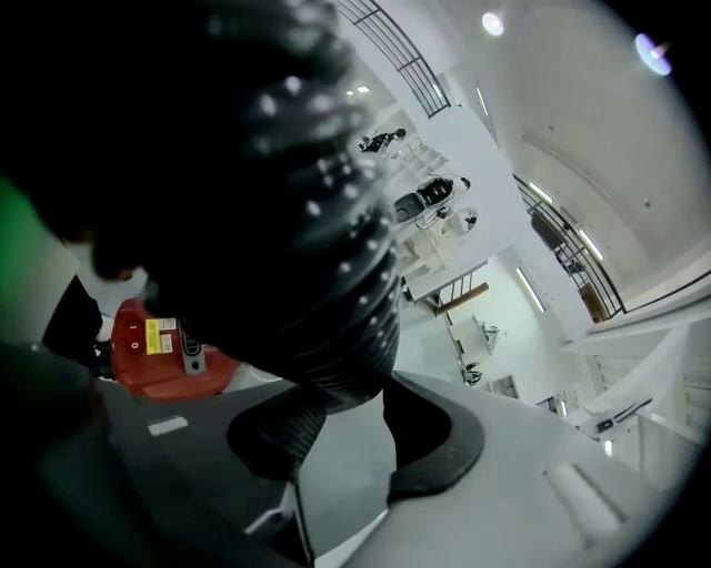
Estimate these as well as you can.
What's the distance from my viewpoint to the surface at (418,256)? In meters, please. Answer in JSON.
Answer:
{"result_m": 2.289}
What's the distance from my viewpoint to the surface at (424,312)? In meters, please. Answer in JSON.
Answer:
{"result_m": 2.940}
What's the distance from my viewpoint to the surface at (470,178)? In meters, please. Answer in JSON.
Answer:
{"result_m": 2.151}
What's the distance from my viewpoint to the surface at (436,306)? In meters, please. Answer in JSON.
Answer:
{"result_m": 3.493}
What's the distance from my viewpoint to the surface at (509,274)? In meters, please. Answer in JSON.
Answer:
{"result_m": 3.514}
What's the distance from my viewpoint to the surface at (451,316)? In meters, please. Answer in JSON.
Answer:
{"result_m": 4.192}
